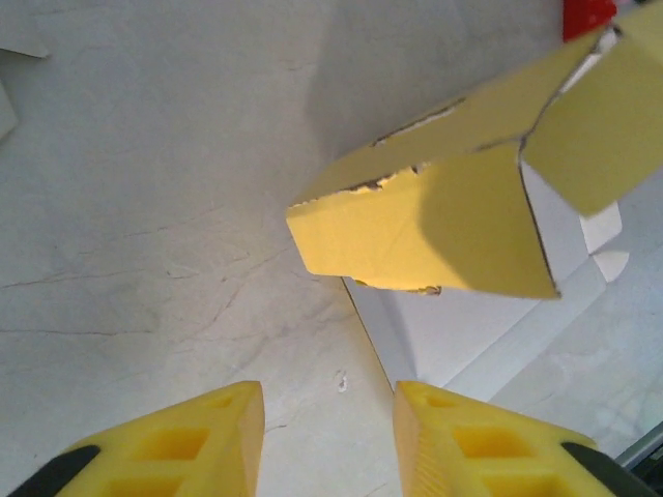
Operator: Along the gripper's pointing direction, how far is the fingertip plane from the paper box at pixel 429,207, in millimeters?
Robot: That'd be 25mm.
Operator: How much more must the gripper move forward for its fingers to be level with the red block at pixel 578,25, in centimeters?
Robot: Approx. 27.7cm.
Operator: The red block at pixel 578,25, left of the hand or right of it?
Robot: From what I can see, right.
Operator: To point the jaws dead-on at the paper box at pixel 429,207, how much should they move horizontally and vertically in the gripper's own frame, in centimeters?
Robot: The gripper should go 2.4cm to the right and 3.8cm up.
